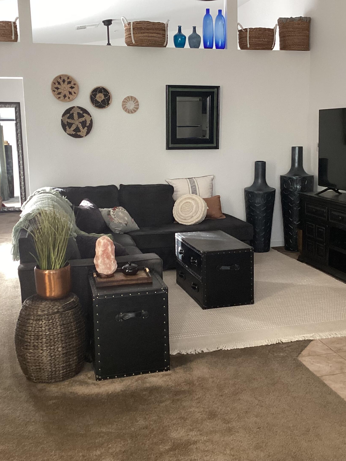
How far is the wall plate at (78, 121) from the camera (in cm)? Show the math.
Edges: (76, 106), (76, 138)
Actual size ≈ 35.8 cm
Apparent size = 138 - 106 = 32 px
Focal length ≈ 570 px
Depth = focal length · actual size / apparent size = 570 · 35.8 / 32 = 637.7 cm
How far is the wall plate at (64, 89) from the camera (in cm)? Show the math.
Edges: (50, 88), (78, 88)
Actual size ≈ 30.8 cm
Apparent size = 78 - 50 = 28 px
Depth = focal length · actual size / apparent size = 570 · 30.8 / 28 = 627.0 cm
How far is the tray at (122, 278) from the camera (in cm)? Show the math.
Edges: (94, 280), (150, 274)
Actual size ≈ 37.2 cm
Apparent size = √((150 - 94)² + (280 - 274)²) = 56 px
Depth = focal length · actual size / apparent size = 570 · 37.2 / 56 = 378.6 cm
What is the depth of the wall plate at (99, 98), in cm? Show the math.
Edges: (100, 86), (100, 108)
Actual size ≈ 25.9 cm
Apparent size = 108 - 86 = 22 px
Depth = focal length · actual size / apparent size = 570 · 25.9 / 22 = 671.0 cm
